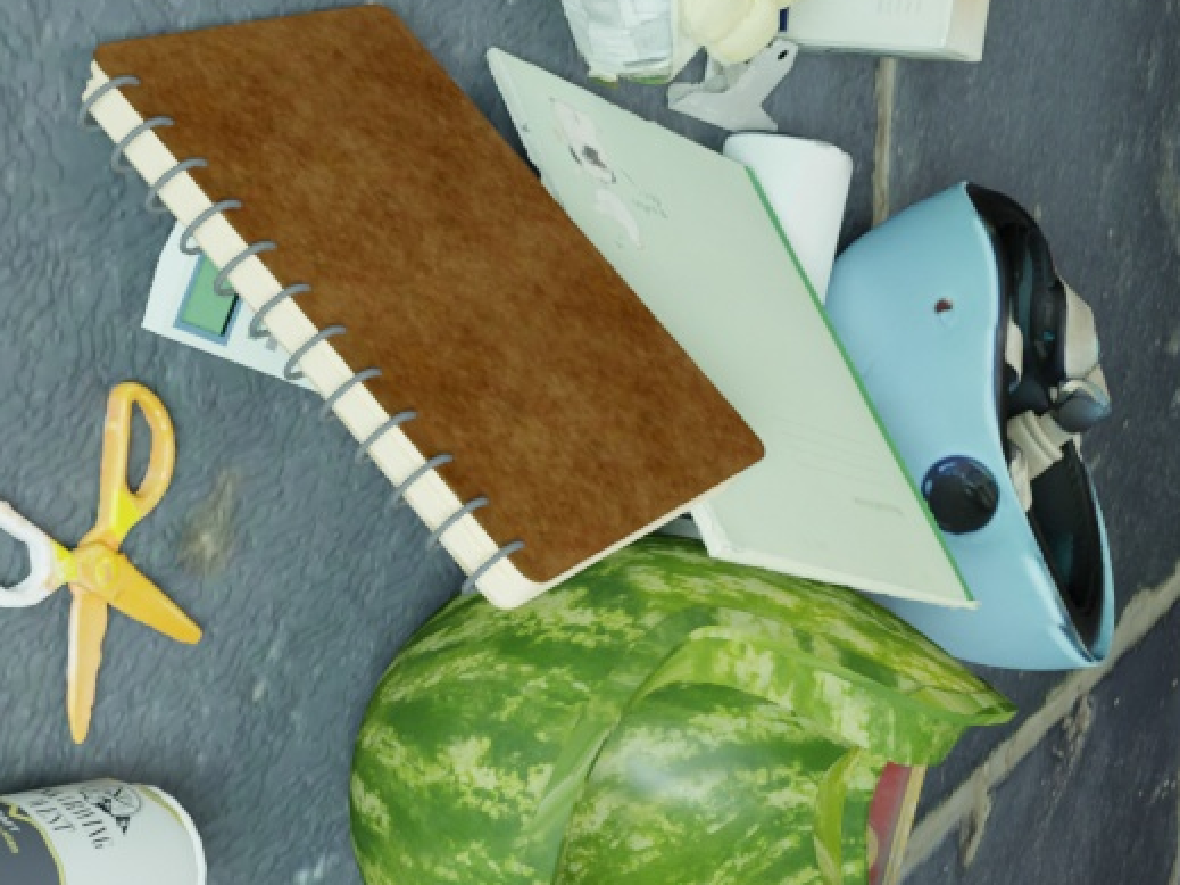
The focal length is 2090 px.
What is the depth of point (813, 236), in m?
1.002
